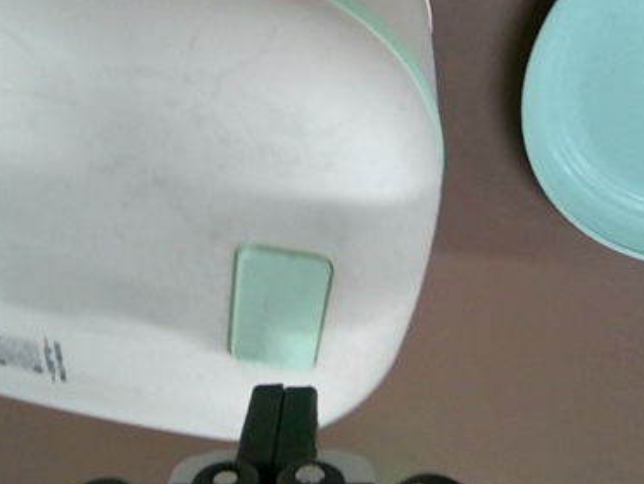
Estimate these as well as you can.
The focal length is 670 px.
Is it the spot at pixel (429, 360) or the spot at pixel (561, 75) that's closer to the camera? Tell me briefly.
The spot at pixel (561, 75) is closer to the camera.

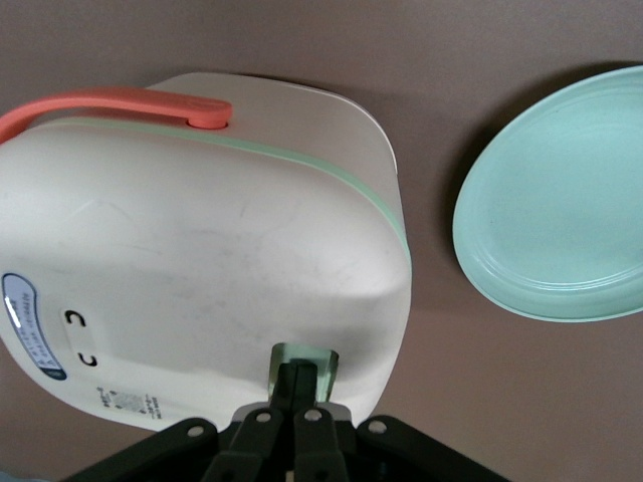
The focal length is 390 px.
Is it the spot at pixel (164, 421) or the spot at pixel (62, 459) that's closer to the camera? Tell me briefly.
The spot at pixel (164, 421) is closer to the camera.

